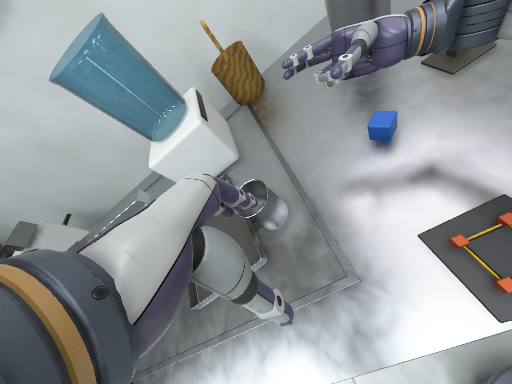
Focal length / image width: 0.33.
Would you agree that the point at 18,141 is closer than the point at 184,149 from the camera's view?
No

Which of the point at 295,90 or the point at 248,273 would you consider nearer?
the point at 248,273

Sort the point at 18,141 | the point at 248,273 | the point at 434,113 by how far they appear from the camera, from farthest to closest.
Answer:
the point at 18,141, the point at 434,113, the point at 248,273

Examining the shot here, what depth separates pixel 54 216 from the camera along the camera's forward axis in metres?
1.340

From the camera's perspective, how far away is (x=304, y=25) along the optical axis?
37.02 inches

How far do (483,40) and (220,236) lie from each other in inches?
16.19

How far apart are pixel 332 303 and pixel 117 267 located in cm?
42.2

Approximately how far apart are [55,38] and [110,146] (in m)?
0.497

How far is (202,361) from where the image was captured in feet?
1.552

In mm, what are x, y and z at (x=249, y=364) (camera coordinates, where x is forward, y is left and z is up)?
(412, 14, -378)

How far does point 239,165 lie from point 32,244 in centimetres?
100.7

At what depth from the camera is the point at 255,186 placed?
1.679 ft

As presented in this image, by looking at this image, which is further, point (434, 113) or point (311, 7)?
point (311, 7)

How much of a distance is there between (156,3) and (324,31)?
695 millimetres

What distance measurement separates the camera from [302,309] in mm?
401

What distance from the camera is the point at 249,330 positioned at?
438mm

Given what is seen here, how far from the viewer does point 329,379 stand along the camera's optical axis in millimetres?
331

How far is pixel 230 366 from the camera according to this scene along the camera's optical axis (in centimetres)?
43.1

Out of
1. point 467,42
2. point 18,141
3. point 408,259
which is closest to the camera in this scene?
point 467,42

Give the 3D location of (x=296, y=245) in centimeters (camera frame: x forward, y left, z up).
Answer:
(46.8, -10.1, -13.3)

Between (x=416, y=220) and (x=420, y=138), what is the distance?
0.192m

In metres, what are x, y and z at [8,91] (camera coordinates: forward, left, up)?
(0.810, 1.069, 0.434)

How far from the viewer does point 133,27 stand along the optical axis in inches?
30.64
